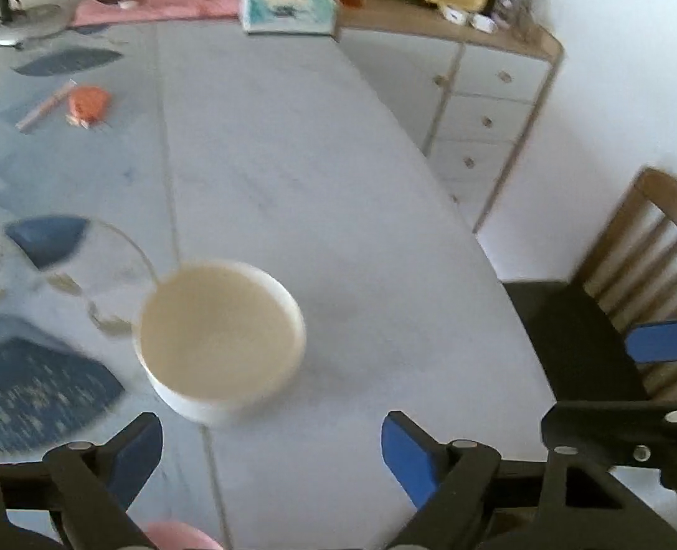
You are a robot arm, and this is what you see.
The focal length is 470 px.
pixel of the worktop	(314, 156)
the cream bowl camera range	14 inches
